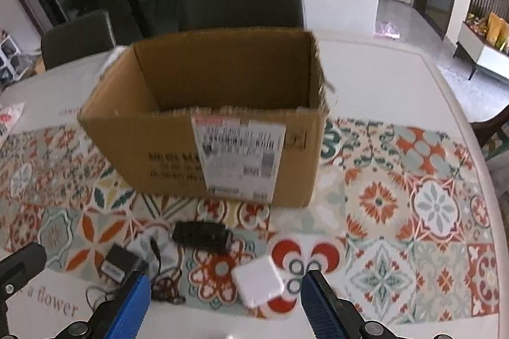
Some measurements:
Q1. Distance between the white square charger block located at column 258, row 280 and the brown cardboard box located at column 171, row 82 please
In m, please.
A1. 0.283 meters

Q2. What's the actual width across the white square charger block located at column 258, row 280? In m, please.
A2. 0.043 meters

